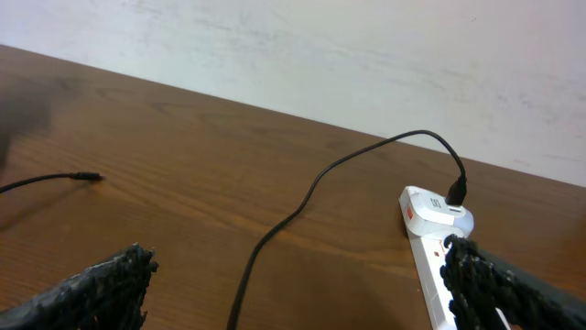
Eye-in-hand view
(1) What's the distance from my viewpoint to the spot at (38, 73), in cm?
Solution: roughly 58.1 cm
(2) Distance of the spot at (118, 230) from the lens, in cm?
Solution: roughly 29.4 cm
(3) Tell me the distance from the viewpoint to the spot at (564, 160). Measure in cm.
Solution: roughly 57.4 cm
(4) depth of the spot at (213, 294)
Measure in cm.
Solution: roughly 25.3 cm
(5) checking depth order, the spot at (259, 165) or the spot at (412, 272) nearer the camera?
Solution: the spot at (412, 272)
(6) The spot at (278, 214) — depth, in cm?
Solution: roughly 35.2 cm
